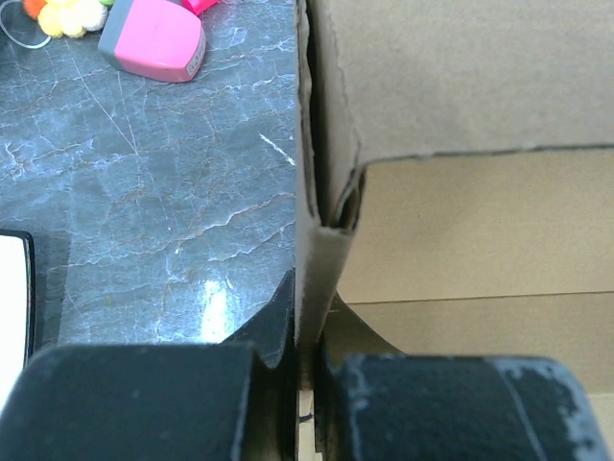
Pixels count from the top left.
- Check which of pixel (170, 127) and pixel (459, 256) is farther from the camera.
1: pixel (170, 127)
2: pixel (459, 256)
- 1: pixel (170, 127)
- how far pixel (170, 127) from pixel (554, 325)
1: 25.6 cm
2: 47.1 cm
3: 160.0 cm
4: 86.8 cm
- 1: 25.6 cm
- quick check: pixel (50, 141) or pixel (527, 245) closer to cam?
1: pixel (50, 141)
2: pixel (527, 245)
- 2: pixel (527, 245)
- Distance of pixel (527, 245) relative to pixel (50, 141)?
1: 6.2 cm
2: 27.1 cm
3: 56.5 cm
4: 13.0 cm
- 2: 27.1 cm
